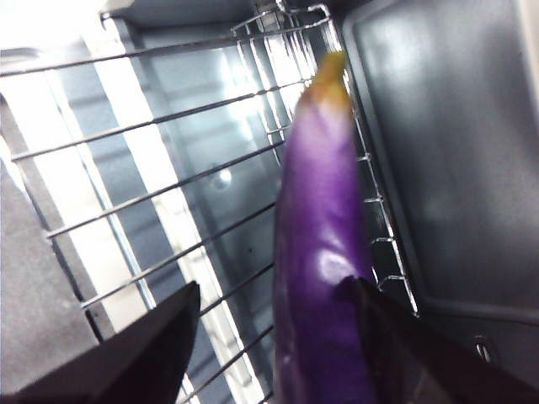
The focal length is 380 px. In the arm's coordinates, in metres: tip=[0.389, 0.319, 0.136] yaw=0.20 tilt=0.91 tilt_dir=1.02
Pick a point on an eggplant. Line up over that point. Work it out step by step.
Eggplant: at (324, 287)
Where the gripper would land: (279, 292)
Offset right in the image ≈ 0.005 m
Offset up in the image ≈ 0.002 m
Image right, in the arm's axes = (cos(yaw), sin(yaw)) = (cos(0.20), sin(0.20)) = (0.980, 0.199)
Image up, in the arm's axes = (-sin(yaw), cos(yaw)) = (-0.199, 0.980)
Move = offset right · image right + offset up · image up = 0.005 · (0.980, 0.199) + 0.002 · (-0.199, 0.980) = (0.005, 0.003) m
Target = tip + move = (0.389, 0.319) + (0.005, 0.003) = (0.394, 0.322) m
Length of the move = √(0.005² + 0.003²) = 0.006 m
Lined up to begin with (within 0.02 m)? 0.006 < 0.02, so yes
